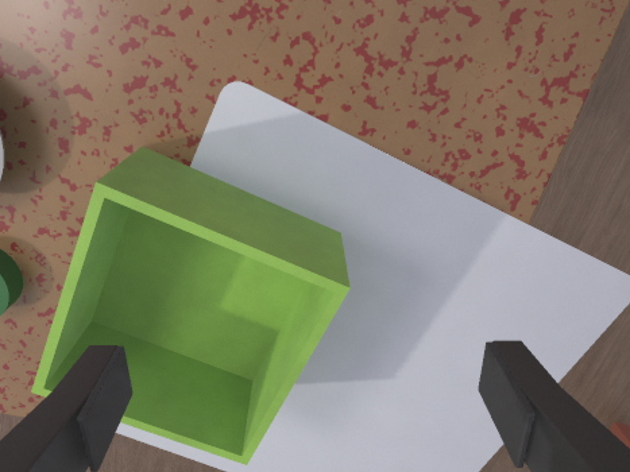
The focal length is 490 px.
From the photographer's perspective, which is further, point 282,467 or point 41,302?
point 282,467

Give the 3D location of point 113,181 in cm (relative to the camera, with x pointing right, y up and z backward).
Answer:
(-10.5, 2.9, -25.2)

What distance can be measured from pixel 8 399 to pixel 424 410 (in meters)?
0.343

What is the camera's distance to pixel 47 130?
30.8cm

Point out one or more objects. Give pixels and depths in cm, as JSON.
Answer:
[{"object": "bin", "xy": [196, 301], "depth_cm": 35.7}]

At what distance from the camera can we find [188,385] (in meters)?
0.352

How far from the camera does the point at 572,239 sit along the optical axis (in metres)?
1.391

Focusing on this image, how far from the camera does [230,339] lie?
0.371 meters

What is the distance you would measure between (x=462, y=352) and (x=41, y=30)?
36.2cm

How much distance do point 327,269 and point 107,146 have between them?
0.541 ft

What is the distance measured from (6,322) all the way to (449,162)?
1.137 ft

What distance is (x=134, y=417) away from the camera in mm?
308

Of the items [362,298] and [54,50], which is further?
[362,298]

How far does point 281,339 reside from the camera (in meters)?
0.351

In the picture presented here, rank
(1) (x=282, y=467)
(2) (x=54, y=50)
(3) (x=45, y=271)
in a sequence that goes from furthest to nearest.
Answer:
1. (1) (x=282, y=467)
2. (3) (x=45, y=271)
3. (2) (x=54, y=50)

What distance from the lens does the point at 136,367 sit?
34.4 cm

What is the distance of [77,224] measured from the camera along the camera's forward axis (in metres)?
0.334

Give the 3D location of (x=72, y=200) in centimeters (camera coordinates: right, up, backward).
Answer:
(-16.5, 2.4, -32.7)
